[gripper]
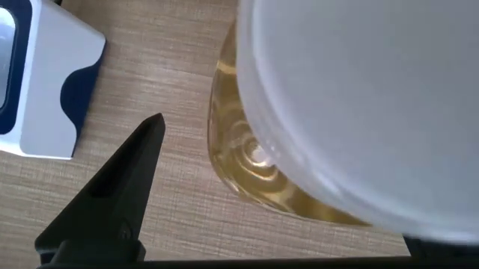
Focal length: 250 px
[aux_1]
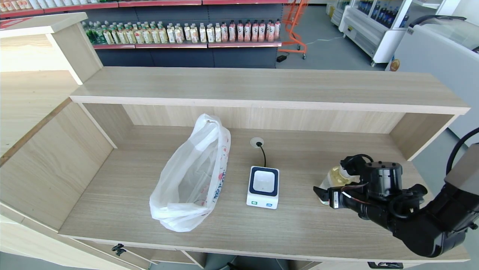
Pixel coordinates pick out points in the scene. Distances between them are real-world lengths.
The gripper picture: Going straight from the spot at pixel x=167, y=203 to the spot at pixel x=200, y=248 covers 4.3 cm.
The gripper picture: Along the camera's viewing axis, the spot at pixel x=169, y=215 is 19.3 cm out.
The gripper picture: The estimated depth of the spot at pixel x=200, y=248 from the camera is 18.8 cm.
